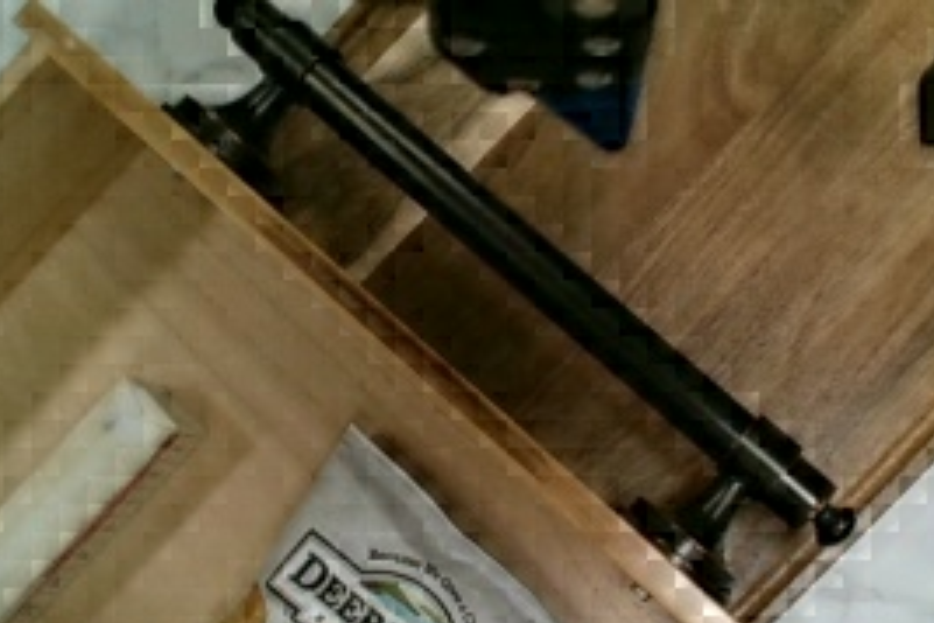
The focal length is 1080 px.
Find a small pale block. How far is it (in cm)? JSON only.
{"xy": [54, 516], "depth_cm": 41.5}
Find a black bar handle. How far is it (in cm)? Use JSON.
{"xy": [543, 292], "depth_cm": 38.7}
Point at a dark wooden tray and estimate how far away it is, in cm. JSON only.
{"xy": [858, 264], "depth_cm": 45.1}
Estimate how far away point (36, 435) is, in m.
0.46
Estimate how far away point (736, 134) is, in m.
0.46
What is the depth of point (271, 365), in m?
0.45
